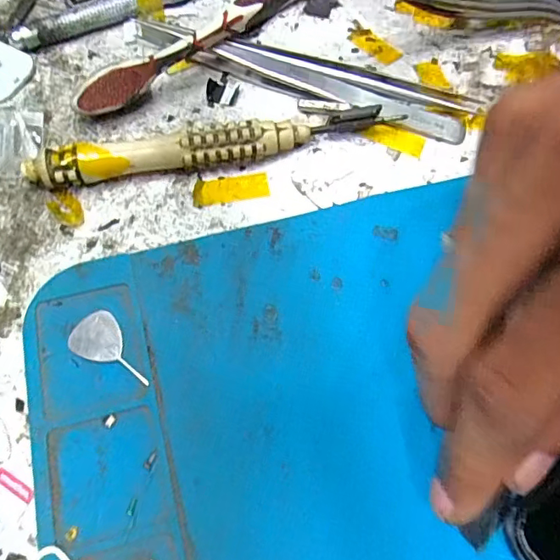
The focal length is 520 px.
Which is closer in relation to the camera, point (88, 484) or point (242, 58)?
point (88, 484)

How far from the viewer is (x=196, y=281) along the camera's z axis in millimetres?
158

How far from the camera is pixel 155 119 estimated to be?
0.184 metres

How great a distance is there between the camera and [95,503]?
13.2 centimetres

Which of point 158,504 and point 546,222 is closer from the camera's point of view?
point 546,222

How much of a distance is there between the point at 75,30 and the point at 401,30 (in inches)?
5.13

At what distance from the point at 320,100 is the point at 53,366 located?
127 millimetres

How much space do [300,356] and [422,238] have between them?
0.184 ft

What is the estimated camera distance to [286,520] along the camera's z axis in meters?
0.136

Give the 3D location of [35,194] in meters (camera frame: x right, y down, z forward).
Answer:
(-0.081, -0.028, 0.168)

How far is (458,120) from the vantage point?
190 mm

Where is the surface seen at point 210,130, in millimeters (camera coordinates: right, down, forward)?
(-23, -50, 169)

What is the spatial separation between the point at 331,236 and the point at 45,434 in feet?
0.331

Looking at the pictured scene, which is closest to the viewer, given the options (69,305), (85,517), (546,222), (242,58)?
(546,222)

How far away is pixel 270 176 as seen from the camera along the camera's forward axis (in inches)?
6.99

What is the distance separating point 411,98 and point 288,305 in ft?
0.308

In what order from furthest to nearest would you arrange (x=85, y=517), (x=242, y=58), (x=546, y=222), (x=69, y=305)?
(x=242, y=58), (x=69, y=305), (x=85, y=517), (x=546, y=222)

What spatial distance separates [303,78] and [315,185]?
44 mm

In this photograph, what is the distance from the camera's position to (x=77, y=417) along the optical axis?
0.140 m

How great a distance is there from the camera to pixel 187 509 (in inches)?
5.28

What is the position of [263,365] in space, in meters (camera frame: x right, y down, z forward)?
(-0.005, 0.025, 0.151)

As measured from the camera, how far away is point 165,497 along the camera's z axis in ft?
0.439

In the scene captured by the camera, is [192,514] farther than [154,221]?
No
